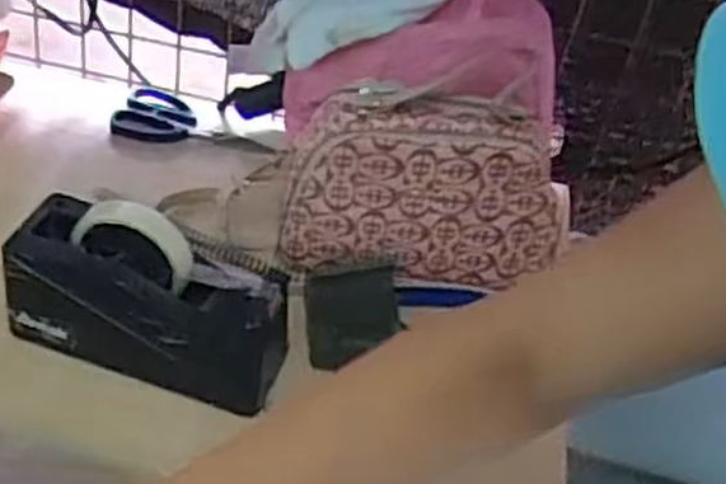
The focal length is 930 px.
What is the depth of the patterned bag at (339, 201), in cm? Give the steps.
Endpoints: (162, 201), (568, 230)
Physical size ≈ 33.4 cm
Size in the image = √((568 − 162)² + (230 − 201)²) = 407 px
Depth = focal length × physical size / size in the image = 930 × 33.4 / 407 = 76.3 cm
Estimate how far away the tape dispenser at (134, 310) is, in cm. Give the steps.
Endpoints: (1, 248), (288, 350)
Physical size ≈ 21.7 cm
Size in the image = √((288 − 1)² + (350 − 248)²) = 305 px
Depth = focal length × physical size / size in the image = 930 × 21.7 / 305 = 66.2 cm
